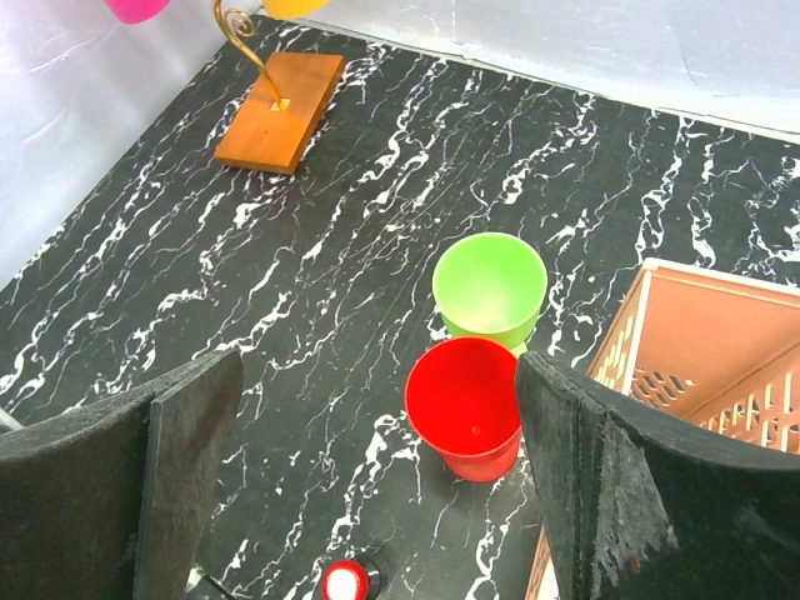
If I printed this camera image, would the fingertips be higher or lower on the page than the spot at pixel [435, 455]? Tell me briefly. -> The fingertips are higher in the camera image.
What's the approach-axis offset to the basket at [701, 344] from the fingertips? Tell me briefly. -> Along the tool axis, the basket at [701, 344] sits beyond the tool tip by 7.4 centimetres.
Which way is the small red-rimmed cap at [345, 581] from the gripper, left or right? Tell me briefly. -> The lateral correction needed for the small red-rimmed cap at [345, 581] is to the left.
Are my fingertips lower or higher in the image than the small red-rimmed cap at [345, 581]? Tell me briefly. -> The fingertips are higher in the image.
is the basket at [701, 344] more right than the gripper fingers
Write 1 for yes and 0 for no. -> 1
